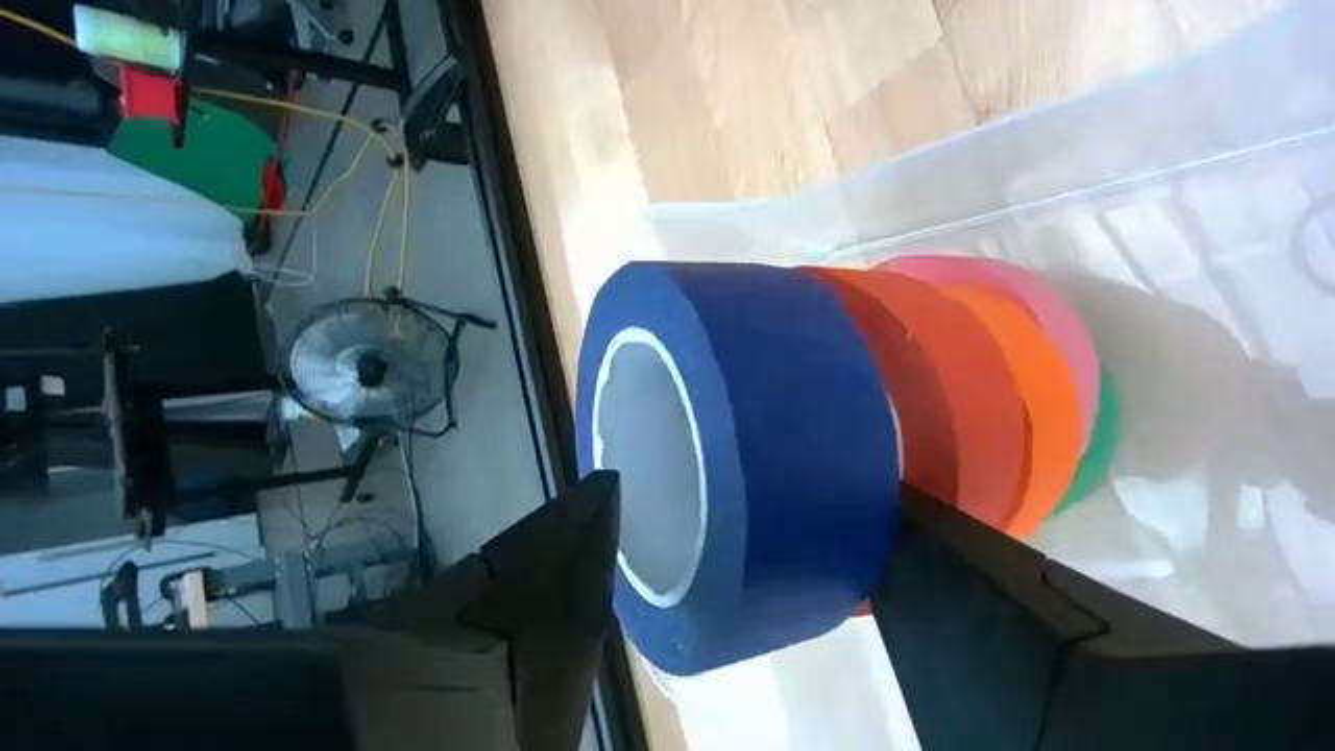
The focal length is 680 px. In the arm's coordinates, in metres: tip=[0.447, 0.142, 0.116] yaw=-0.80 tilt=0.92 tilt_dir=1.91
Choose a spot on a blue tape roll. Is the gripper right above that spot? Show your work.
Blue tape roll: at (729, 480)
Spot straight below the gripper: (736, 500)
Offset right in the image ≈ 0.020 m
Offset up in the image ≈ 0.007 m
Image right, in the arm's axes = (cos(yaw), sin(yaw)) = (cos(-0.80), sin(-0.80)) = (0.697, -0.717)
Image up, in the arm's axes = (-sin(yaw), cos(yaw)) = (0.717, 0.697)
Move = offset right * image right + offset up * image up = 0.020 * (0.697, -0.717) + 0.007 * (0.717, 0.697) = (0.019, -0.009) m
New position = tip + move = (0.447, 0.142) + (0.019, -0.009) = (0.466, 0.133) m
Distance to move = sqrt(0.019^2 + (-0.009)^2) = 0.021 m
Lined up (within 0.02 m)? 0.021 >= 0.02, so no
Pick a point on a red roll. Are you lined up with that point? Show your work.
Red roll: at (964, 393)
Spot straight below the gripper: (736, 500)
Offset right in the image ≈ 0.025 m
Offset up in the image ≈ 0.017 m
Image right, in the arm's axes = (cos(yaw), sin(yaw)) = (cos(-0.80), sin(-0.80)) = (0.697, -0.717)
Image up, in the arm's axes = (-sin(yaw), cos(yaw)) = (0.717, 0.697)
Move = offset right * image right + offset up * image up = 0.025 * (0.697, -0.717) + 0.017 * (0.717, 0.697) = (0.030, -0.006) m
New position = tip + move = (0.447, 0.142) + (0.030, -0.006) = (0.477, 0.136) m
Distance to move = sqrt(0.030^2 + (-0.006)^2) = 0.031 m
Lined up (within 0.02 m)? 0.031 >= 0.02, so no
